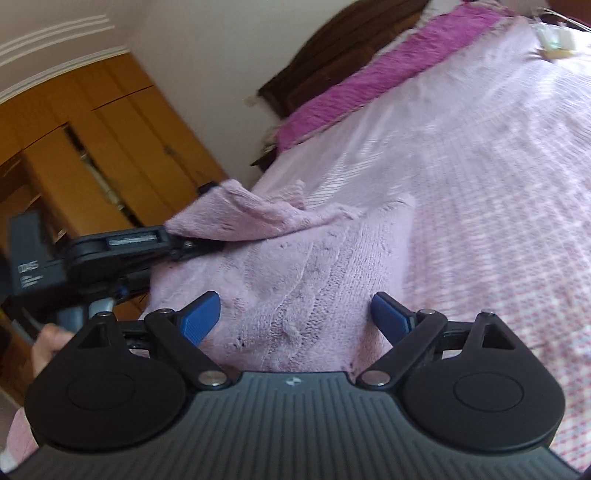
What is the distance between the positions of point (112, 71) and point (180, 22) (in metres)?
0.85

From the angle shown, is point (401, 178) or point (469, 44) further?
point (469, 44)

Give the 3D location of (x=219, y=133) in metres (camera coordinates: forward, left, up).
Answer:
(2.561, 0.767, 0.989)

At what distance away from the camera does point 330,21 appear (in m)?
1.58

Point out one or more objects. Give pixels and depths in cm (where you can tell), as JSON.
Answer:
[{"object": "bedspread", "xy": [499, 222], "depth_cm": 18.6}, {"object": "sweater", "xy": [314, 277]}]

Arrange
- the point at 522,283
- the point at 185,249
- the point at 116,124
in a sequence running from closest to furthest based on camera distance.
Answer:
the point at 522,283 < the point at 185,249 < the point at 116,124

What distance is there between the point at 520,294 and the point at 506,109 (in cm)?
35.2

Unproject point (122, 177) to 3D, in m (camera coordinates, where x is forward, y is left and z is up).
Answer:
(1.905, 1.425, 0.444)

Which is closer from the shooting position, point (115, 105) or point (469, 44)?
point (469, 44)

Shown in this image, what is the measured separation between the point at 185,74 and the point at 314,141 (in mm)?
1826

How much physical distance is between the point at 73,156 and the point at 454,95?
2418 millimetres

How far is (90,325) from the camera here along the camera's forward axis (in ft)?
0.23

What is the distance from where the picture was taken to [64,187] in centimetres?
150.0

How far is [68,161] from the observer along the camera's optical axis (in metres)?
1.55

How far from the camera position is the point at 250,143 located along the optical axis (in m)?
2.52

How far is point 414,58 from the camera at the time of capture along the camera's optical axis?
1.16 m

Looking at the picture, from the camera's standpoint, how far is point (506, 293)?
0.442ft

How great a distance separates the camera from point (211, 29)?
1883 mm
